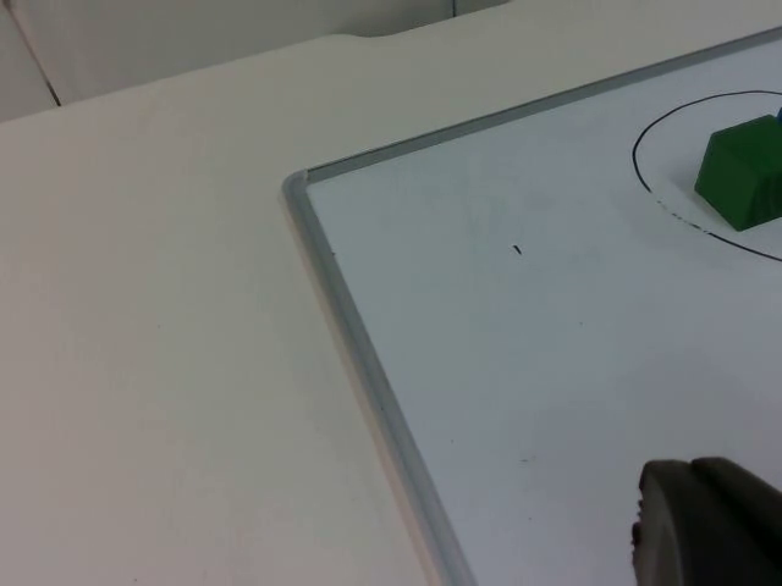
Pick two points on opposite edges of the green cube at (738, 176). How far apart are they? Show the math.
Physical size ≈ 6.9 cm
Edge pixels: (738, 126), (738, 230)
Apparent size = 230 - 126 = 104 px
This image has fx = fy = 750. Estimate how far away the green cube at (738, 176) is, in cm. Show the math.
Depth = focal length * physical size / apparent size = 750 * 6.9 / 104 = 49.8 cm
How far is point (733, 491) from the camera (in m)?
0.105
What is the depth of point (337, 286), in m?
0.519
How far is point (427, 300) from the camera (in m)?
0.501
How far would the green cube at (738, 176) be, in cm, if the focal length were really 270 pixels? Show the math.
Depth = focal length * physical size / apparent size = 270 * 6.9 / 104 = 17.9 cm
